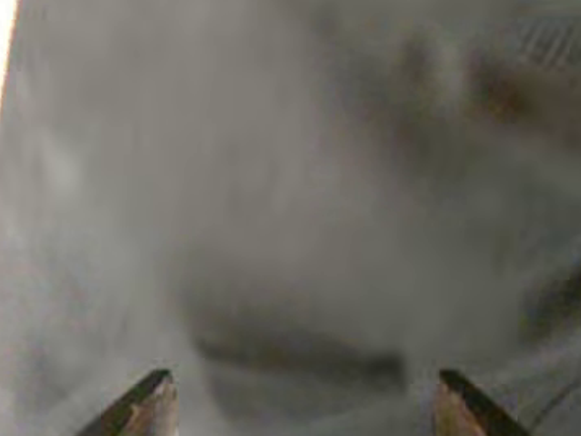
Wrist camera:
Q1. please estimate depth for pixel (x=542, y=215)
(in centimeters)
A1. 16

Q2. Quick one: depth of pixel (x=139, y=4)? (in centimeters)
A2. 13

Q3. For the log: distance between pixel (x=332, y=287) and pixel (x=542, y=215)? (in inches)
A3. 3

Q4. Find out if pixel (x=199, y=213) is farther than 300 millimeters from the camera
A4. No

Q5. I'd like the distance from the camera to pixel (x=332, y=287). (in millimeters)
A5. 157

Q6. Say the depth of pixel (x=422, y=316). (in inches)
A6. 7

